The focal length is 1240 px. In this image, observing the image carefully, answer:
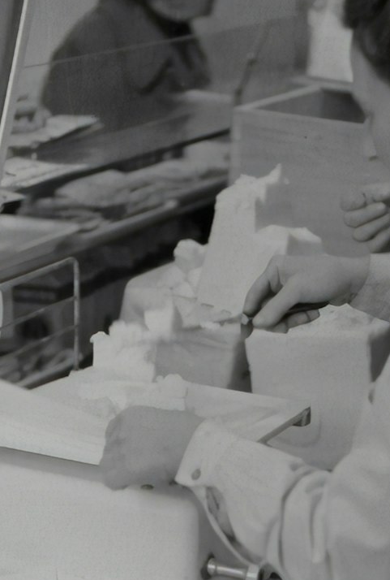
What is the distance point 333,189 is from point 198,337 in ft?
1.50

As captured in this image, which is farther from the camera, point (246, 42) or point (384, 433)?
point (246, 42)

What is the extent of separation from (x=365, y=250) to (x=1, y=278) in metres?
0.58

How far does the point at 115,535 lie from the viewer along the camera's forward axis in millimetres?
1224

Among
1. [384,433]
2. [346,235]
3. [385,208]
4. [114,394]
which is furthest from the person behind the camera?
[346,235]

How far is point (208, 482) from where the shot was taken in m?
1.05

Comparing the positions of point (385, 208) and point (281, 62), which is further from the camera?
point (281, 62)

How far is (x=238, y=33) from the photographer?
219cm

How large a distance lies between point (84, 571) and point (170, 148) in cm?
115

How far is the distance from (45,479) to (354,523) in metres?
0.41

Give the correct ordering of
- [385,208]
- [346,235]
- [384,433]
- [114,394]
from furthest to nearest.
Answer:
[346,235]
[385,208]
[114,394]
[384,433]

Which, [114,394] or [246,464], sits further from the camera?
[114,394]

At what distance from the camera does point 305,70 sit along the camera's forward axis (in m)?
2.21

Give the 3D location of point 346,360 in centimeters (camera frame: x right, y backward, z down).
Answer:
(20, -163, 9)

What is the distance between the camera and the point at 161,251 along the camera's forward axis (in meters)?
2.22

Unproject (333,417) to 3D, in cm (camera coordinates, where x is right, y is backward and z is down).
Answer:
(18, -163, 17)

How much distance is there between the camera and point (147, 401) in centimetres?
136

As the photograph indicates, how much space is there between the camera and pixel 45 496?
1.24 meters

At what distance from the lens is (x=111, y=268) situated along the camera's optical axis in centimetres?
213

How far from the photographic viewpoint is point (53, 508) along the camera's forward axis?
1.24 m

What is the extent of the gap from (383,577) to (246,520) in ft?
0.41

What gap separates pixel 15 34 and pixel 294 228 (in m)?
0.57

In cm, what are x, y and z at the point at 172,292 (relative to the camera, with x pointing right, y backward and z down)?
(-3, -183, 0)
